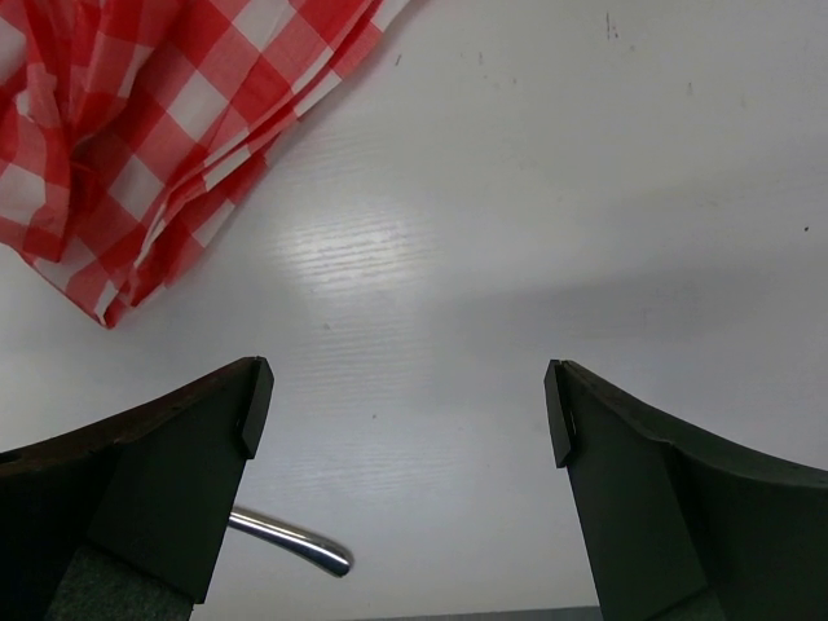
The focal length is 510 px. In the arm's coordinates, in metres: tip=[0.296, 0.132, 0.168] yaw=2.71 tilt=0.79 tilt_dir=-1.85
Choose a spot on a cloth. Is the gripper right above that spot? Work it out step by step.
Cloth: pixel (148, 110)
Going straight down, the gripper lands at: (457, 316)
Error right in the picture: about -0.183 m
Error up in the picture: about 0.122 m
Picture right, in the arm's axes = (cos(yaw), sin(yaw)) = (cos(2.71), sin(2.71)) = (-0.908, 0.418)
Picture up, in the arm's axes = (-sin(yaw), cos(yaw)) = (-0.418, -0.908)
Move = error right * picture right + error up * picture up = -0.183 * (-0.908, 0.418) + 0.122 * (-0.418, -0.908) = (0.115, -0.187) m
Goal = tip + move = (0.296, 0.132) + (0.115, -0.187) = (0.411, -0.055) m
Distance to move = sqrt(0.115^2 + (-0.187)^2) = 0.220 m
Lined up (within 0.02 m)? 0.220 >= 0.02, so no
